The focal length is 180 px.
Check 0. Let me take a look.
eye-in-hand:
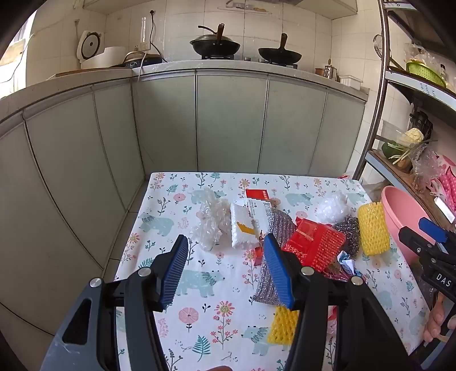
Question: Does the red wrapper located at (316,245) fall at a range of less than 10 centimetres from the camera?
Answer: No

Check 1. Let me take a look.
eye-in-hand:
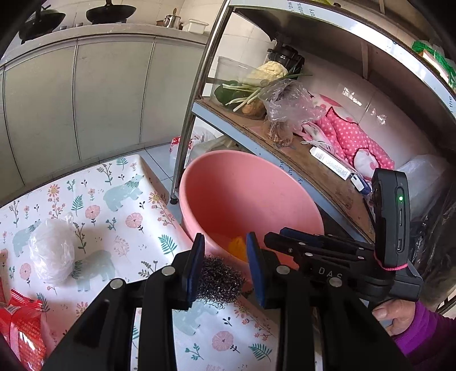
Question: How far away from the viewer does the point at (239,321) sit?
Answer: I'd estimate 14.2 centimetres.

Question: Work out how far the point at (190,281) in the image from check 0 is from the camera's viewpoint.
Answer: About 20.2 centimetres.

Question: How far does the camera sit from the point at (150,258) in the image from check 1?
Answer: Somewhere near 17.0 centimetres.

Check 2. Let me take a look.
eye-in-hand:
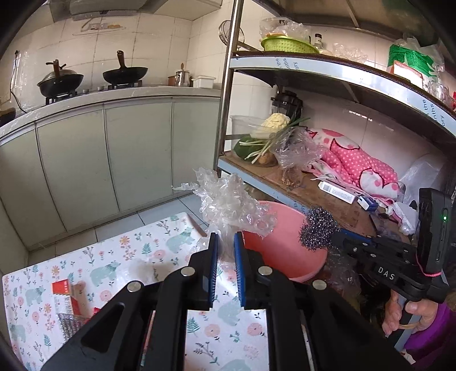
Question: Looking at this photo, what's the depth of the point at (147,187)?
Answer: I'd estimate 103.5 centimetres.

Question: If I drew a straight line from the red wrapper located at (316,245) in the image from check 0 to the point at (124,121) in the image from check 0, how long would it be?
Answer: Somewhere around 97.9 centimetres.

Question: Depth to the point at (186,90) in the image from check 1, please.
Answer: I'd say 93.7 centimetres.

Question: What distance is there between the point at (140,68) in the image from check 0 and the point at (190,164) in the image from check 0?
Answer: Just about 68.1 centimetres.

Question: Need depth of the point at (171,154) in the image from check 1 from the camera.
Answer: The depth is 95.1 centimetres.

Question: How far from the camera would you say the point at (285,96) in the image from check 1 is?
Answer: Around 43.7 centimetres.

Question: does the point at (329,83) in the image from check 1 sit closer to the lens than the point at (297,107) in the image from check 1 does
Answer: No

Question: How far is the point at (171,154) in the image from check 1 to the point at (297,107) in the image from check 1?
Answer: The distance is about 75.7 centimetres.

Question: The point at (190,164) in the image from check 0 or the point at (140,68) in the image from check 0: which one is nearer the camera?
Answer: The point at (140,68) in the image from check 0 sits closer.

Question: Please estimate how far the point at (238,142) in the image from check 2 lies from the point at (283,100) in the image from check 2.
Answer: They're about 29.7 centimetres apart.

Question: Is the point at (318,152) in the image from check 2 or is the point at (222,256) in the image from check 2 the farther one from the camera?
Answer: The point at (318,152) in the image from check 2 is further.

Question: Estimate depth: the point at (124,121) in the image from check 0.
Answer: Looks like 76.4 centimetres.

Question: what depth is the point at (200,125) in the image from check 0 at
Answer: The depth is 95.2 centimetres.

